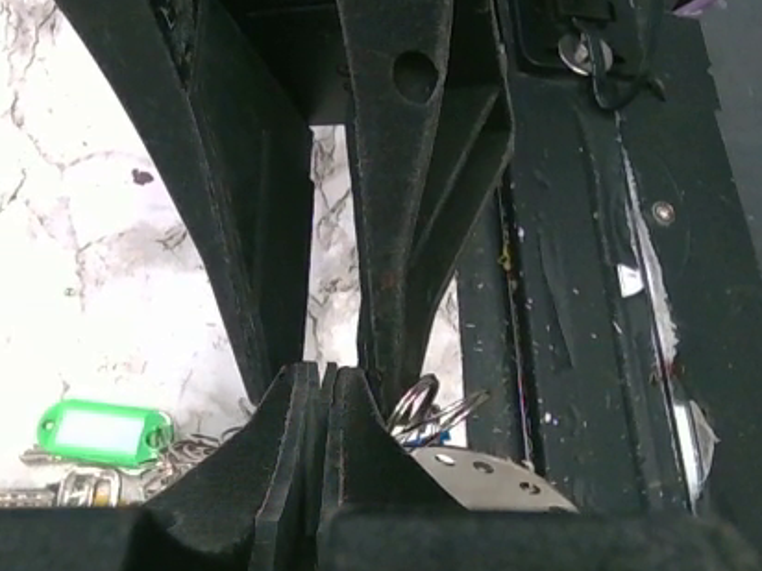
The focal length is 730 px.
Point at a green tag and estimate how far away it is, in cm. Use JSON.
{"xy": [78, 431], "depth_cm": 26.5}
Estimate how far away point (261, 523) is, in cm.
7.3
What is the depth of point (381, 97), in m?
0.126
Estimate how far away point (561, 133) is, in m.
0.369
